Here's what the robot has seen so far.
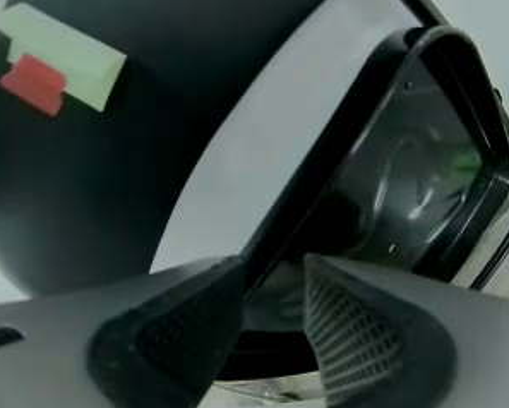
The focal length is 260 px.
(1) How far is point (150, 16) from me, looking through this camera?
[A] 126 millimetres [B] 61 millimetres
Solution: [A]
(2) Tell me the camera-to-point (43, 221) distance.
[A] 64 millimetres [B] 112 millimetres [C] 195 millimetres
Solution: [C]
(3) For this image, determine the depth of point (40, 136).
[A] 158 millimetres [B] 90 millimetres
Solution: [A]
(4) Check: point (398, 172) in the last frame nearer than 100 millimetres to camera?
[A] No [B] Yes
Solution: [A]
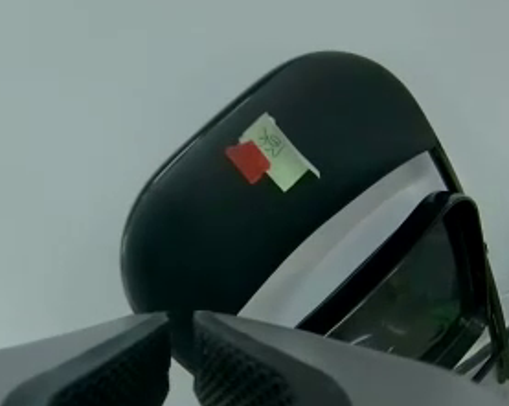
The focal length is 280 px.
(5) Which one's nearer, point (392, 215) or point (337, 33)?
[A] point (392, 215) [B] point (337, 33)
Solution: [B]
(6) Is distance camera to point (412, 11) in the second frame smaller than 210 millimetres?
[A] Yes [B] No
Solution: [B]
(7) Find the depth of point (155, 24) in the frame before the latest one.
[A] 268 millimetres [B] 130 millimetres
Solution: [B]
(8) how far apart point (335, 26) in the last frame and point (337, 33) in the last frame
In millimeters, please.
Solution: 11 millimetres
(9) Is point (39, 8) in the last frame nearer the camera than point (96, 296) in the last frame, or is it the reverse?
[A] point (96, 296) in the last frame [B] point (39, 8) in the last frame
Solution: [B]
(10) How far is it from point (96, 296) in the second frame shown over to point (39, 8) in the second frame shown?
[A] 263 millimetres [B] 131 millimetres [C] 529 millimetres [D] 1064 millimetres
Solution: [C]
